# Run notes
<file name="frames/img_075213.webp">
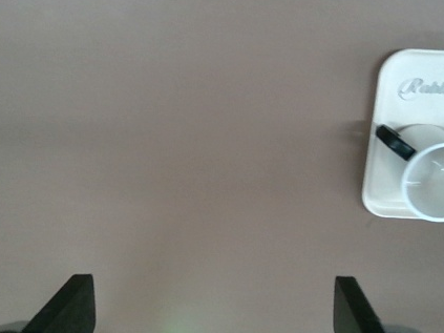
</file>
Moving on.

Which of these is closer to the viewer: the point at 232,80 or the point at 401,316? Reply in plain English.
The point at 232,80, it seems.
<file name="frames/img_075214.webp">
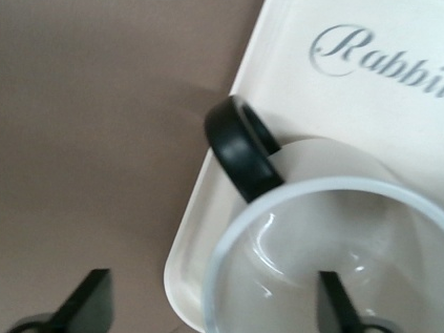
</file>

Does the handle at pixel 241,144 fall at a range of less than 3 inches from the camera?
No.
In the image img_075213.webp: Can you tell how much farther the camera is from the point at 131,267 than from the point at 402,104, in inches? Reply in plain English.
Roughly 5.0 inches.
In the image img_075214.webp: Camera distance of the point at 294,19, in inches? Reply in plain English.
Depth: 7.6 inches.
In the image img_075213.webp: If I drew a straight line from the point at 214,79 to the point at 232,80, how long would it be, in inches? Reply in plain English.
Roughly 0.9 inches in a straight line.
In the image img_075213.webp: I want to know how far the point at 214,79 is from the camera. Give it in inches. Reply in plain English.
19.8 inches, roughly.
